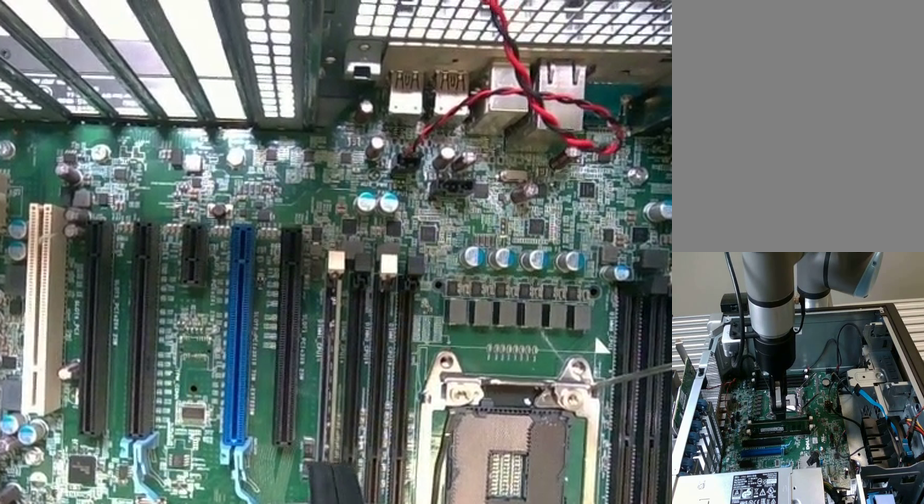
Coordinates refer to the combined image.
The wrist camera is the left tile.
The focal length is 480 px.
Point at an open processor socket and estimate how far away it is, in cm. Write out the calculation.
Pixel: (509, 457)
Edge pixels: (417, 452), (598, 460)
Size in the image = √((598 - 417)² + (460 - 452)²) = 181 px
Physical size ≈ 7.8 cm
Depth = focal length · physical size / size in the image = 480 · 7.8 / 181 = 20.7 cm
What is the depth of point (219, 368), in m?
0.206
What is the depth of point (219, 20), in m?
0.124
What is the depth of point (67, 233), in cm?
19.5
